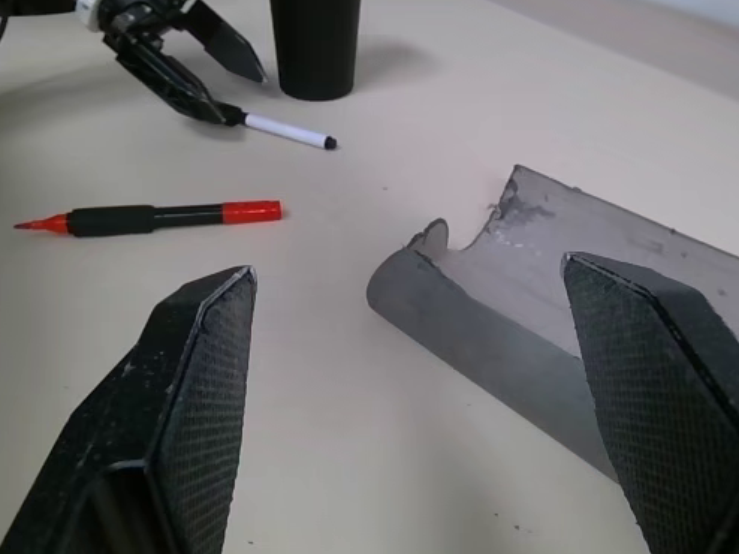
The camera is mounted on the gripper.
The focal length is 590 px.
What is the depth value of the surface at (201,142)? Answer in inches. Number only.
15.7
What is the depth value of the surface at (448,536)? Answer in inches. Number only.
7.7
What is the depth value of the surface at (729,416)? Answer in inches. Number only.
2.5
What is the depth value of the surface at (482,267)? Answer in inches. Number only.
11.8
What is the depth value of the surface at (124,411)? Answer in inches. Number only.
2.5
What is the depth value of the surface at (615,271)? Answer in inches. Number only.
3.5
